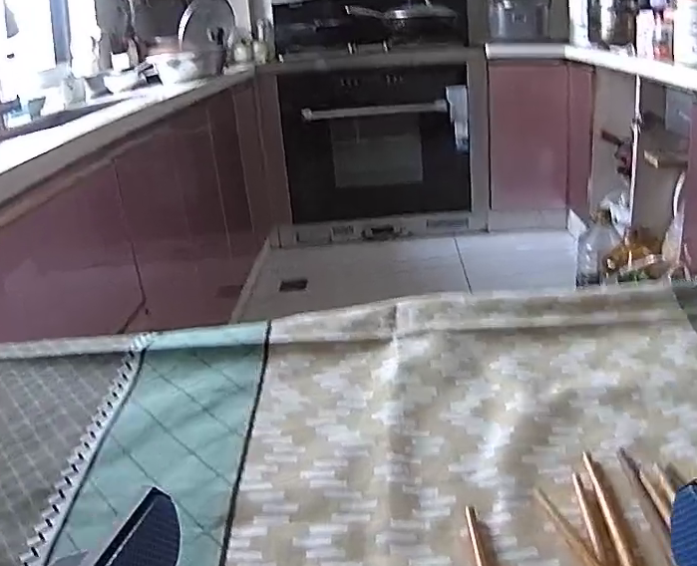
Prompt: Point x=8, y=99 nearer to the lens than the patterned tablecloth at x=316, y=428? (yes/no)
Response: no

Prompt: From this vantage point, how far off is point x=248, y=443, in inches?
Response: 12.1 in

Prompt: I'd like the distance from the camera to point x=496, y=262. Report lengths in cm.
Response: 229.8 cm

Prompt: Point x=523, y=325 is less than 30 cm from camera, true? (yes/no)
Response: no

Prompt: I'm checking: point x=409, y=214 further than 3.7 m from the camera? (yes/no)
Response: no

